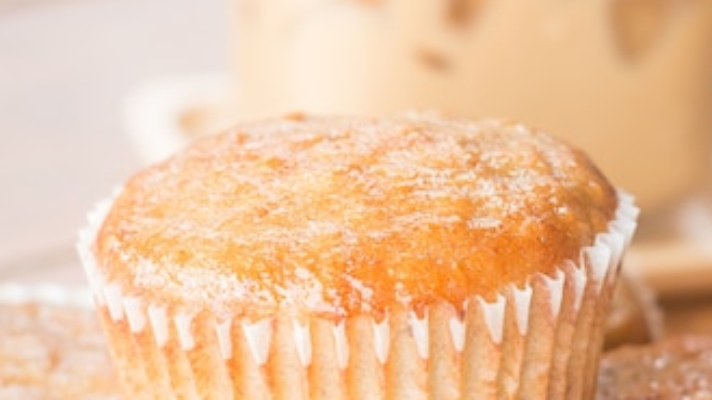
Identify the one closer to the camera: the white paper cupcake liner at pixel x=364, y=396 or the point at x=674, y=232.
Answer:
The white paper cupcake liner at pixel x=364, y=396.
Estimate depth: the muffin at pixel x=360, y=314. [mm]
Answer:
401mm.
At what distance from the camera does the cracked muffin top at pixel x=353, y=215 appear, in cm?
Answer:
40.9cm.
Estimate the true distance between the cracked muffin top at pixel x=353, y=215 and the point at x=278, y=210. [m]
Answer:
0.010m.
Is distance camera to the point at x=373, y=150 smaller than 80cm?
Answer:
Yep.
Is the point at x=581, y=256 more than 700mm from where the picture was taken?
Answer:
Nope.
